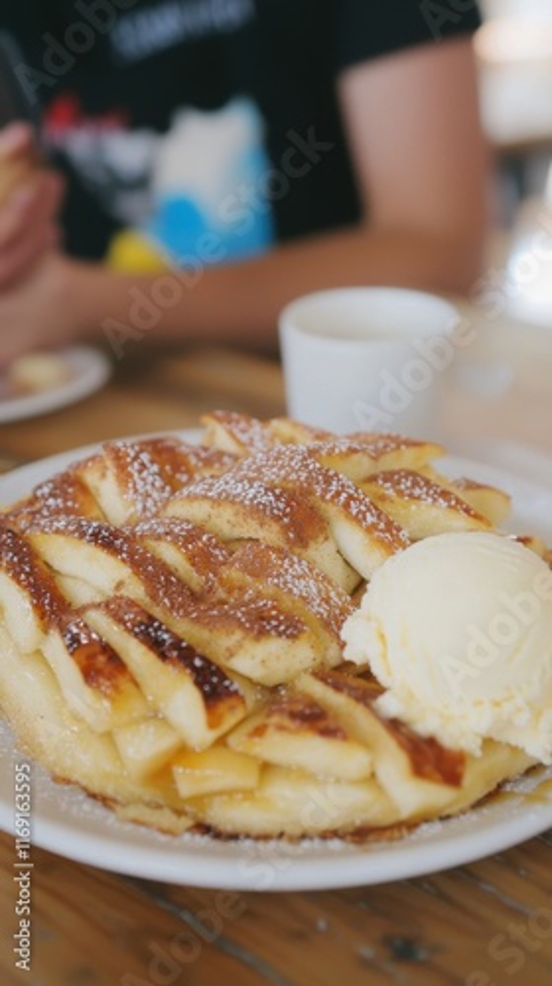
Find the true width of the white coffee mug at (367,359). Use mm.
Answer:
78 millimeters
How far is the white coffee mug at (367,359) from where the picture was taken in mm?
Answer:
798 millimeters
